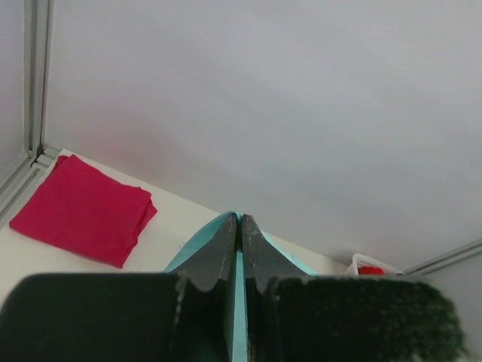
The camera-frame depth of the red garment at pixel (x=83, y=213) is 0.639 m.
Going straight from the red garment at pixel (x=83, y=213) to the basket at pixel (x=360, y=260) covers 0.800 m.
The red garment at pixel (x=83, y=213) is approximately 0.230 m in width.
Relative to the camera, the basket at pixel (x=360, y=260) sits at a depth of 0.935 m.
